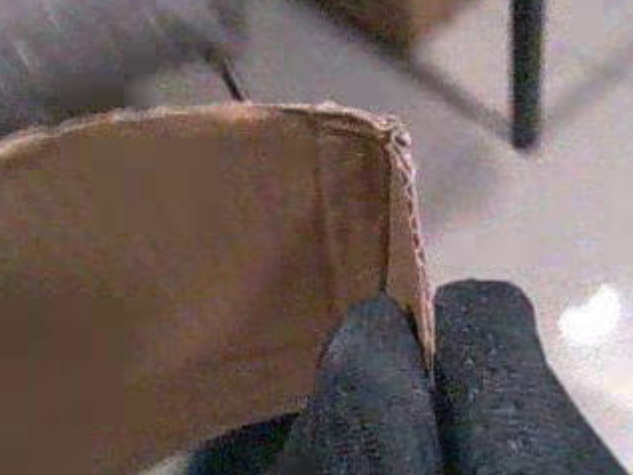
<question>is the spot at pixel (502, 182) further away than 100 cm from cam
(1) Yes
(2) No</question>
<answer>2</answer>
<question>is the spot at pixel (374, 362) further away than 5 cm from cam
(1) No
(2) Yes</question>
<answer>2</answer>
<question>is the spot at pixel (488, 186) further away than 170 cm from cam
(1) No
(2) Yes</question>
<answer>1</answer>
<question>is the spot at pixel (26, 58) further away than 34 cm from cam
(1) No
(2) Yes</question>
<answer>2</answer>
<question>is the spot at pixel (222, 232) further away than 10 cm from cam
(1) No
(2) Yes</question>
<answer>2</answer>
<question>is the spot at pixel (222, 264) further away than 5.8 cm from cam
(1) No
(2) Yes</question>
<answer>2</answer>
